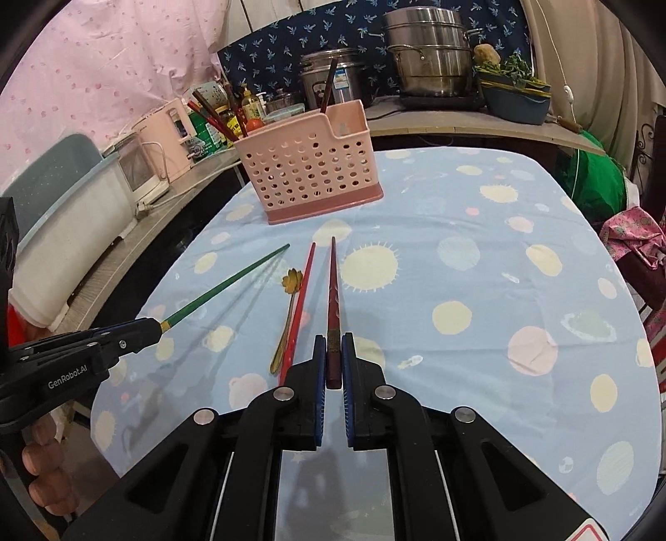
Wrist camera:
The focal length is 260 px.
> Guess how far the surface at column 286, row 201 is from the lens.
37.0cm
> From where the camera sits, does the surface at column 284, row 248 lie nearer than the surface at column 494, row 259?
no
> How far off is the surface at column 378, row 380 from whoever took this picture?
8.9cm
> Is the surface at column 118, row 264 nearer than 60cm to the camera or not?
yes
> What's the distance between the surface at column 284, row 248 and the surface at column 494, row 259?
25.6cm
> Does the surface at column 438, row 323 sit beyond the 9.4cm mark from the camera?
yes
